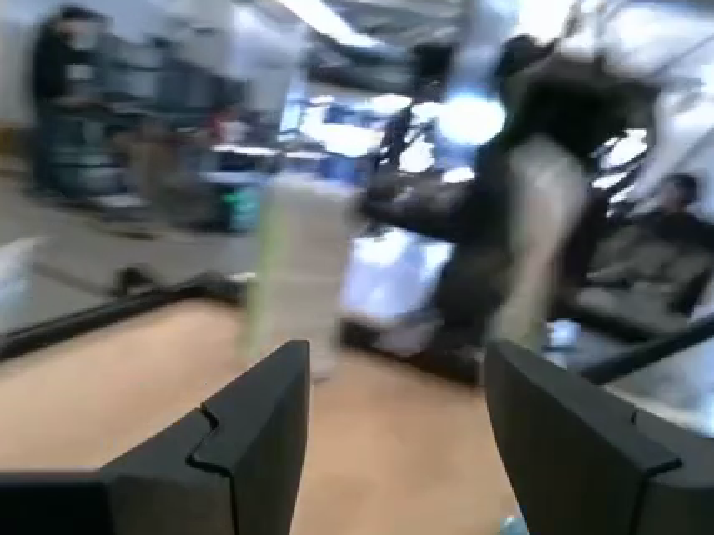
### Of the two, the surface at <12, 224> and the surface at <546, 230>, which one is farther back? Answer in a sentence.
Of the two, the surface at <12, 224> and the surface at <546, 230>, the farther is the surface at <12, 224>.

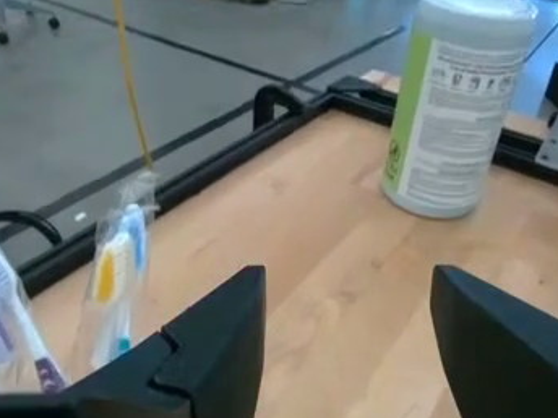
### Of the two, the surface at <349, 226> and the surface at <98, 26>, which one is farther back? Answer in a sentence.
Of the two, the surface at <349, 226> and the surface at <98, 26>, the farther is the surface at <98, 26>.

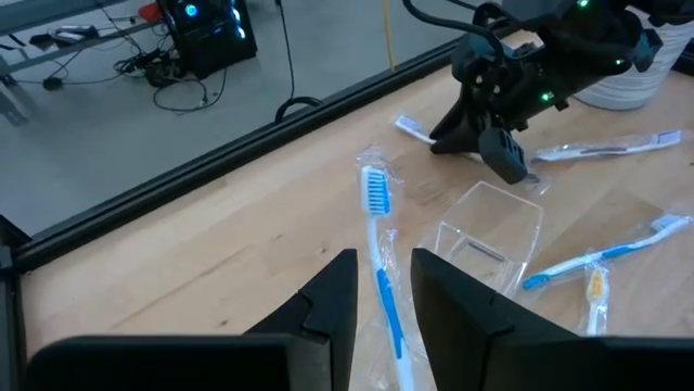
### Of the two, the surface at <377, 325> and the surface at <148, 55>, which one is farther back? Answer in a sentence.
Of the two, the surface at <377, 325> and the surface at <148, 55>, the farther is the surface at <148, 55>.

